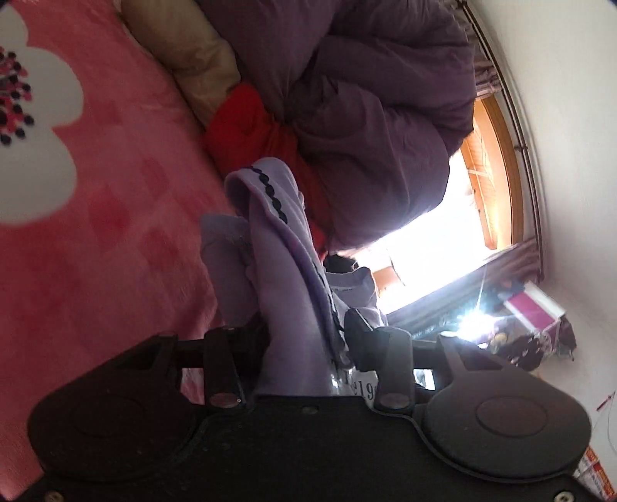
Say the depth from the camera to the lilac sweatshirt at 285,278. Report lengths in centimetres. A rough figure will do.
12 cm
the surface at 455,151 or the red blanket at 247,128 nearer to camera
the red blanket at 247,128
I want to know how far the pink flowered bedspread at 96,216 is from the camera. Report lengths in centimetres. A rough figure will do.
17 cm
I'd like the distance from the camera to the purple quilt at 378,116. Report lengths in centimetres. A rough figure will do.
51 cm
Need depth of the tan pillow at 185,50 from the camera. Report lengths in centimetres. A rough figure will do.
33 cm
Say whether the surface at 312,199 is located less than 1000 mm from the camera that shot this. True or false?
true
